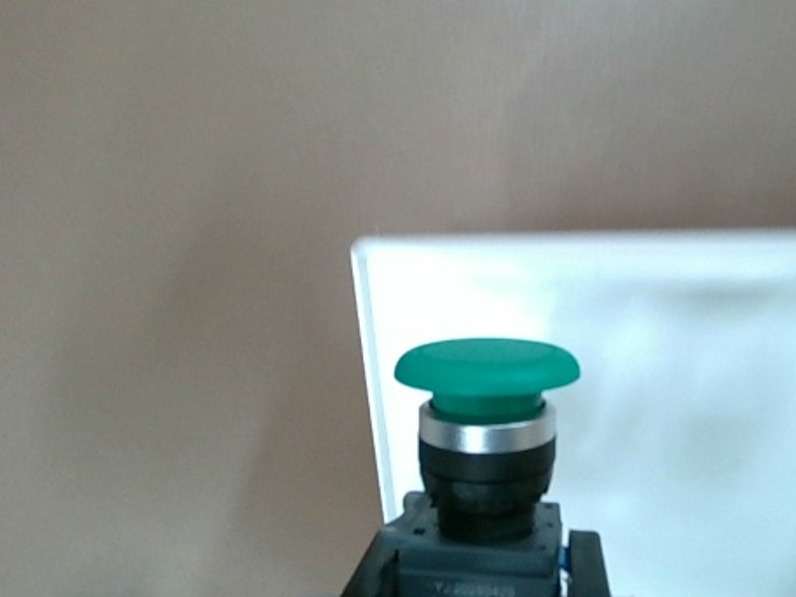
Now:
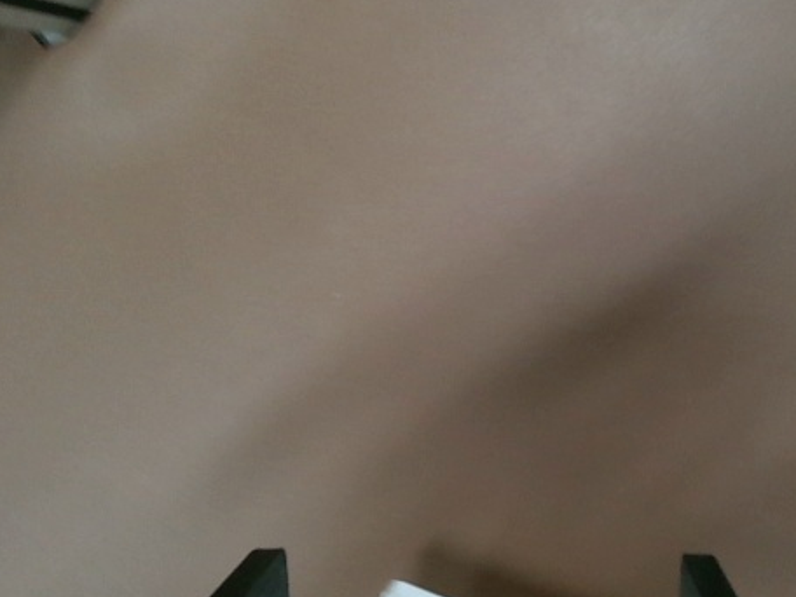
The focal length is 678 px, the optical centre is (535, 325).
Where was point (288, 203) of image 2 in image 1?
out of view
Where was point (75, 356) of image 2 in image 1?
out of view
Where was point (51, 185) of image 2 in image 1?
out of view
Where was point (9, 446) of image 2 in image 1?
out of view
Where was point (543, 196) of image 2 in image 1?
out of view
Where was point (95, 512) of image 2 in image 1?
[10, 414]
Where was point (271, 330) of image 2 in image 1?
[90, 5]
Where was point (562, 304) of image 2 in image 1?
out of view
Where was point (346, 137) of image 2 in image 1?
out of view
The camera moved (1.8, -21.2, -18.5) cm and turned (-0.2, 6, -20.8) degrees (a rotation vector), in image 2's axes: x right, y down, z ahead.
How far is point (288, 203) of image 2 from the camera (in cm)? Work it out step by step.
In image 1: out of view, so can't triangulate
Depth by eye ≈ 43.4 cm
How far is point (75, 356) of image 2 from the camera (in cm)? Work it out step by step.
In image 1: out of view, so can't triangulate
Depth by eye ≈ 48.7 cm
